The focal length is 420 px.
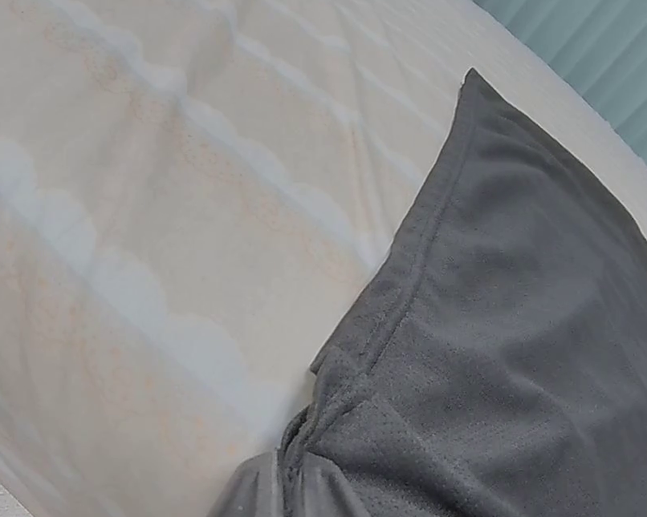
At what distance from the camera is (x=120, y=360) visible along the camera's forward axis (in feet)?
0.331

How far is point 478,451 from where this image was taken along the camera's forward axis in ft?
0.422

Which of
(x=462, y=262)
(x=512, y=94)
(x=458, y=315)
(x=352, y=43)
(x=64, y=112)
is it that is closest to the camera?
(x=64, y=112)

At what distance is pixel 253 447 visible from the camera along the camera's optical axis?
0.102 metres

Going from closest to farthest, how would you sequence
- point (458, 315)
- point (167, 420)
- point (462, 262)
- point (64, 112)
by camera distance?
point (167, 420) < point (64, 112) < point (458, 315) < point (462, 262)

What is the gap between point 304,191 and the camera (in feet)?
0.539

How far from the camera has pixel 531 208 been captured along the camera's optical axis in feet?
0.857

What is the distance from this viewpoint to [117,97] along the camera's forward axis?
0.140 meters

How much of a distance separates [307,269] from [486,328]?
7.7 centimetres

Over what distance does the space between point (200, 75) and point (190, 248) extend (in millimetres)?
95

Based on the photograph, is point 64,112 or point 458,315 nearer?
point 64,112

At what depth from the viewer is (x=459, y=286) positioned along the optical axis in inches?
6.59

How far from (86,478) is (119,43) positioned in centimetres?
17.4

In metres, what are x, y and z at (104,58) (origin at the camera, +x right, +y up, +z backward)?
(-0.089, 0.083, -0.148)

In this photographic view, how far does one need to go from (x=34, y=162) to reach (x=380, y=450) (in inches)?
5.30

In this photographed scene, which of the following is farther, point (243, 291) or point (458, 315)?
point (458, 315)

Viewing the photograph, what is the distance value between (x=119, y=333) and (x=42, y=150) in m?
0.066

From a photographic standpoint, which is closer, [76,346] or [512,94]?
[76,346]

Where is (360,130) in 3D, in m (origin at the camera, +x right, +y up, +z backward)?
(0.020, 0.068, -0.216)

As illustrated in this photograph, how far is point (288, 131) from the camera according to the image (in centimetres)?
18.2

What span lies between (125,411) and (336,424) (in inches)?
2.23

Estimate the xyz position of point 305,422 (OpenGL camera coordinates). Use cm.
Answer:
(-0.4, -4.4, -10.6)

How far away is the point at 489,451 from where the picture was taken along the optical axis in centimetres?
13.1
